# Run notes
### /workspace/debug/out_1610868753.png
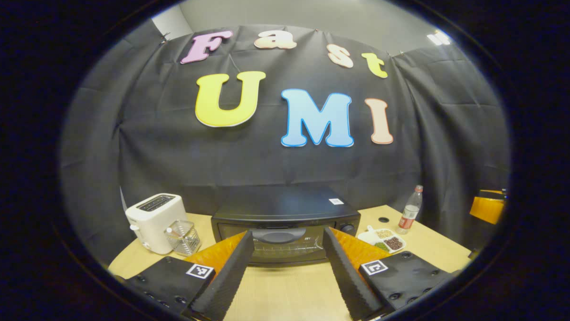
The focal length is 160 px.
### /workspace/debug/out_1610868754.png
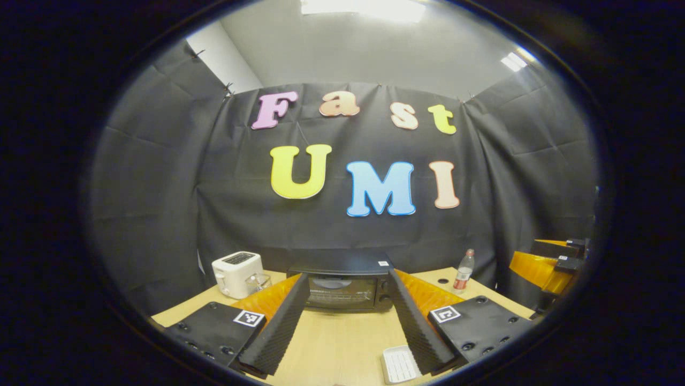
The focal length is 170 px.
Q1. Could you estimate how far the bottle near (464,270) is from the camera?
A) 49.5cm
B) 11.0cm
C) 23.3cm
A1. A

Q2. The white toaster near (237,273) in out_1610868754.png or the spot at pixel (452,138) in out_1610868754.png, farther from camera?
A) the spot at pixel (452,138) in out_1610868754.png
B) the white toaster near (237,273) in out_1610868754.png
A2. A

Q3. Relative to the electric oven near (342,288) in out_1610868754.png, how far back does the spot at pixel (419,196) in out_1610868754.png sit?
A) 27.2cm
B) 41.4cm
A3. B

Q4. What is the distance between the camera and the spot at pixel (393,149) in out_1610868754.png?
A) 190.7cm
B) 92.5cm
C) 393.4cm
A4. B

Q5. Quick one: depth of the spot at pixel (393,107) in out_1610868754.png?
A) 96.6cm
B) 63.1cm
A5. A

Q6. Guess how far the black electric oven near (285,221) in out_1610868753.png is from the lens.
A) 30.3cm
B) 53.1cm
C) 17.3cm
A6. A

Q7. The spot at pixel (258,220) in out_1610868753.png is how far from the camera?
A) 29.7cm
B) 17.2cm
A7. A

